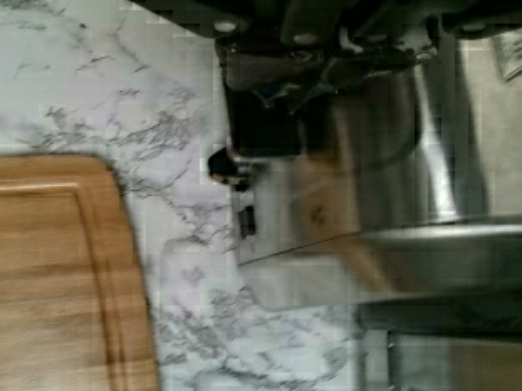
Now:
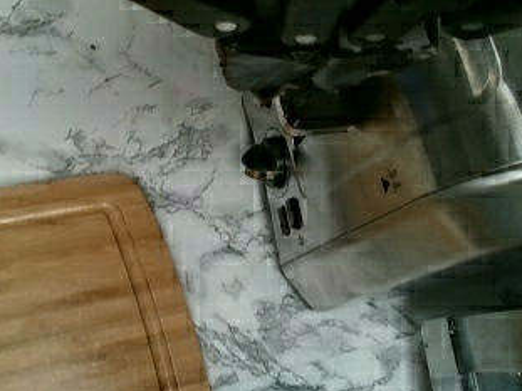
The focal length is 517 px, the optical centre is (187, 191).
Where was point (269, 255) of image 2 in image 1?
[231, 249]
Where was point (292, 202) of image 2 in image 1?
[249, 210]
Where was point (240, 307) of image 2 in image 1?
[198, 294]
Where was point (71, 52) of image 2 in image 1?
[61, 29]
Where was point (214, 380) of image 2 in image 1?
[162, 357]
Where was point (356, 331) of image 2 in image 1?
[307, 329]
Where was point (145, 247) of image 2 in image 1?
[109, 229]
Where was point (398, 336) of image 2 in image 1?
[347, 338]
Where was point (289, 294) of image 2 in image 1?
[247, 287]
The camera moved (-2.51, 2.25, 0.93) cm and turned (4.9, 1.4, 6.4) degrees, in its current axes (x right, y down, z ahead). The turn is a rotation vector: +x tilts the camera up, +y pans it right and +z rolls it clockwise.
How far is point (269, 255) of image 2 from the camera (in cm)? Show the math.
Same point in image 1: (231, 249)
Lens distortion: small
Corrected for the turn = (231, 249) rotated by (-4.9, -1.4, -6.4) degrees = (228, 289)
Disparity in x = 228 − 269 = -41 px
Pixels from centre = 228 − 187 = 41 px
Depth = (focal length × move right − pixels from centre × move ahead) / disparity = (517 × (-2.51) − 41 × 0.93) / (-41) = (-1297.67 − 38.13) / (-41) = -1335.8 / (-41) = 32.6 cm
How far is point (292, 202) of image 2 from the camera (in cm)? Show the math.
Same point in image 1: (249, 210)
Lens distortion: small
Corrected for the turn = (249, 210) rotated by (-4.9, -1.4, -6.4) degrees = (241, 248)
Disparity in x = 241 − 292 = -51 px
Pixels from centre = 241 − 187 = 54 px
Depth = (focal length × move right − pixels from centre × move ahead) / disparity = (517 × (-2.51) − 54 × 0.93) / (-51) = (-1297.67 − 50.22) / (-51) = -1347.89 / (-51) = 26.4 cm
